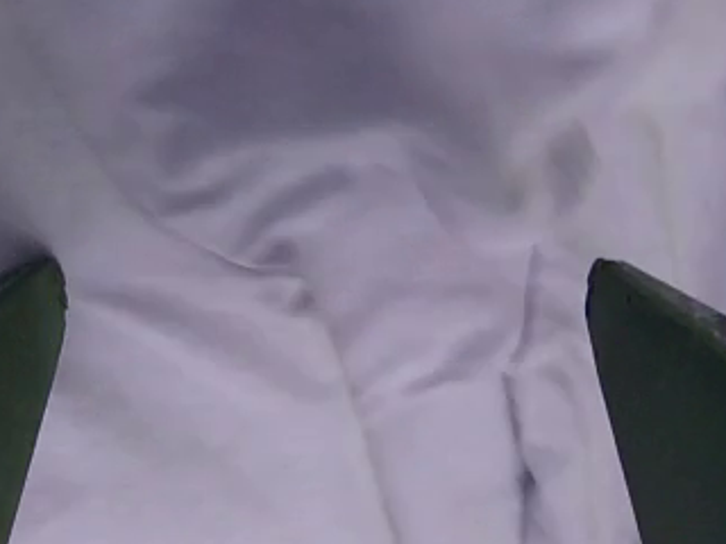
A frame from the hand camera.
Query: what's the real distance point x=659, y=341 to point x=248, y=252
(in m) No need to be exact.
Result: 0.07
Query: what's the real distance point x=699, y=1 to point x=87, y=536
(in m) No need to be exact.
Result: 0.17
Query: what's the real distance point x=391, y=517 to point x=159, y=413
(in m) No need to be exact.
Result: 0.08
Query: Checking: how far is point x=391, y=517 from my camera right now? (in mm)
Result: 231
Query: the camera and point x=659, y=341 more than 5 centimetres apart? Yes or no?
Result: yes
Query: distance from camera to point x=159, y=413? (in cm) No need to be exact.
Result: 17
